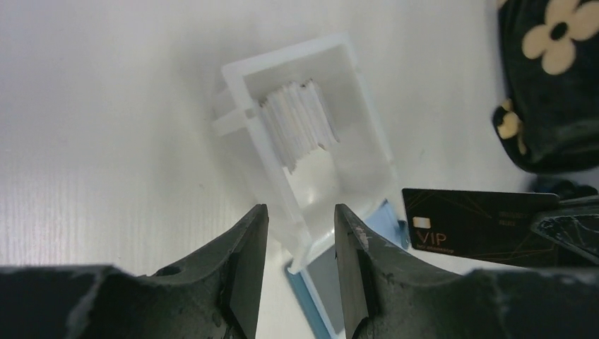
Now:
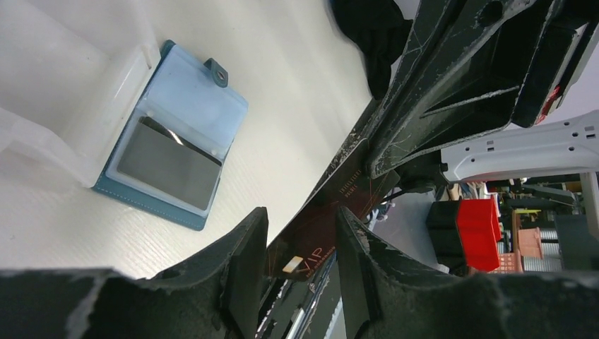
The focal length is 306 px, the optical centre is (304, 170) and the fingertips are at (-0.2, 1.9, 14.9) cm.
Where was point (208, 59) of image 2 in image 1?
[401, 220]
